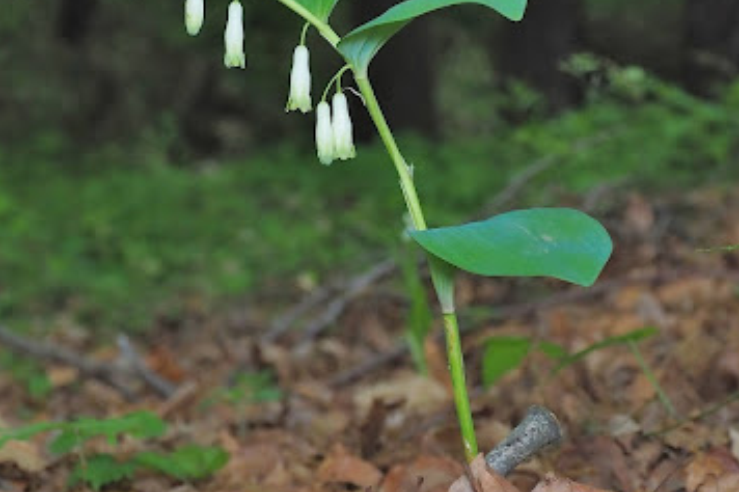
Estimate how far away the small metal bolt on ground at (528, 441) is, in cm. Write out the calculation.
Endpoints: (554, 413), (495, 474)
True size ≈ 11.9 cm
Apparent size = √((554 - 495)² + (474 - 413)²) = 85 px
Focal length ≈ 1260 px
Depth = focal length × true size / apparent size = 1260 × 11.9 / 85 = 176.4 cm
